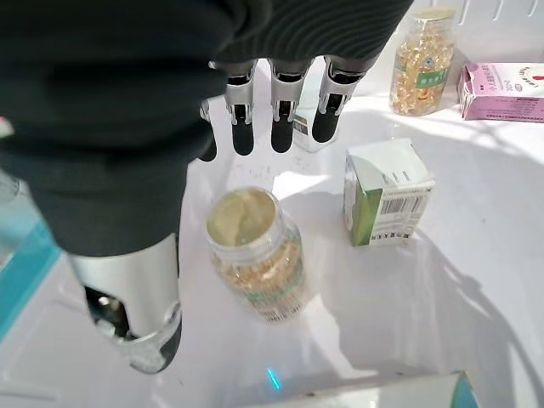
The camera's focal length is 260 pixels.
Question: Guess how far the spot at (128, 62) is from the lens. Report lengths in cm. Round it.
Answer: Approx. 4 cm.

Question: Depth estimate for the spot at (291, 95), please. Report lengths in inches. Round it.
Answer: Approx. 5 in.

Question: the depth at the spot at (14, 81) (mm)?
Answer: Approx. 38 mm.

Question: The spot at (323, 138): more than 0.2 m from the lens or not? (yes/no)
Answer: No.

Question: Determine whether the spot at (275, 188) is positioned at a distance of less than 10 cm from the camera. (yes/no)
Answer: No.

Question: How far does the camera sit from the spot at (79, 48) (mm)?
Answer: Approx. 39 mm.

